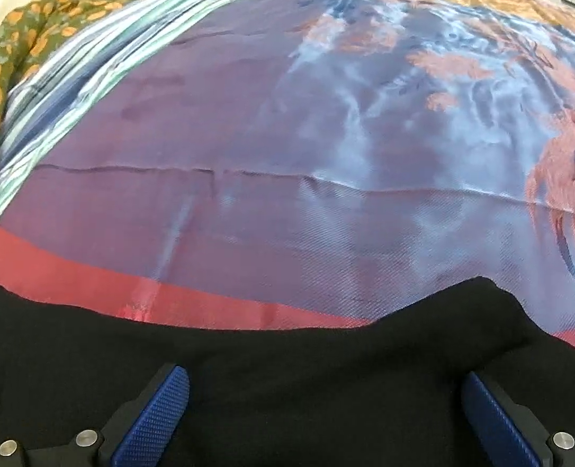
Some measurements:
Guess how far the black cloth located at (475, 312) is from the lens.

101 millimeters, roughly.

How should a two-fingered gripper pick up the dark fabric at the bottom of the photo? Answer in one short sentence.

Pinch a raised fold gently between the fingers and lift slowly.

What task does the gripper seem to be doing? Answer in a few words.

Handling or folding cloth

Seen from the camera, which is farther off, the spot at (244, 70) or the spot at (442, 283)?

The spot at (244, 70), I'd say.

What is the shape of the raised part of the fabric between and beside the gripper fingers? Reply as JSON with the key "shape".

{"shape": "rounded fold"}

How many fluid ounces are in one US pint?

16 fluid ounces

